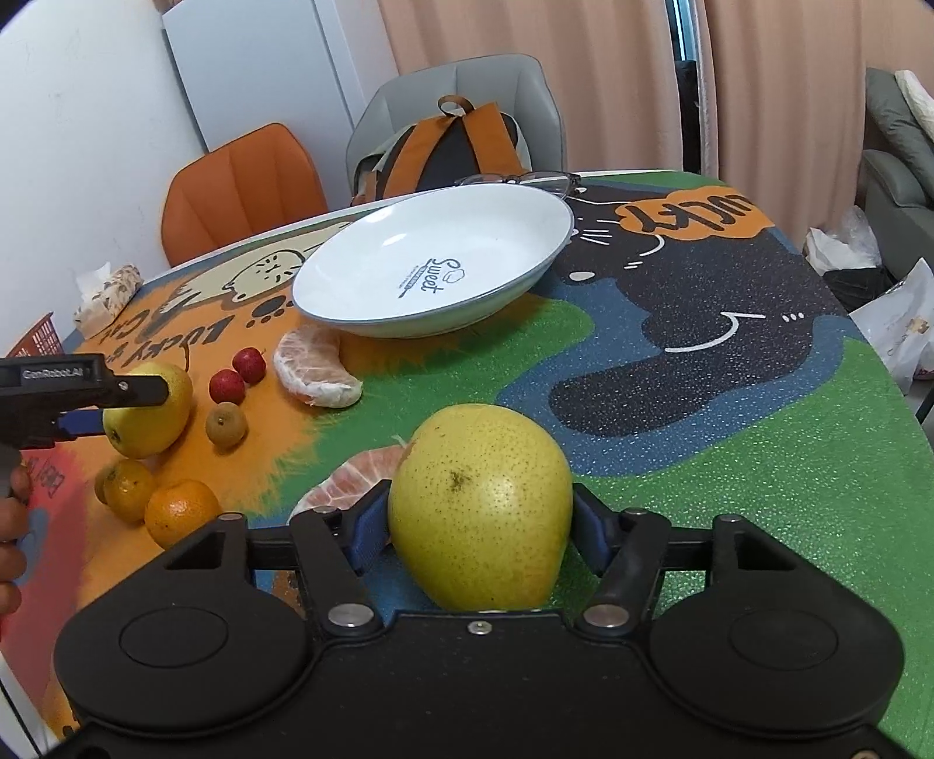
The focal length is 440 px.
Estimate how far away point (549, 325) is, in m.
0.260
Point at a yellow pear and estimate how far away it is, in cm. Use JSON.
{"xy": [481, 483], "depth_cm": 10.9}
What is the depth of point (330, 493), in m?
0.172
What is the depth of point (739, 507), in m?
0.150
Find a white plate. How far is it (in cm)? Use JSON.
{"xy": [436, 262], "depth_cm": 33.6}
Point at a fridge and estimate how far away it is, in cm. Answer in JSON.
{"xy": [299, 64], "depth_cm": 84.1}
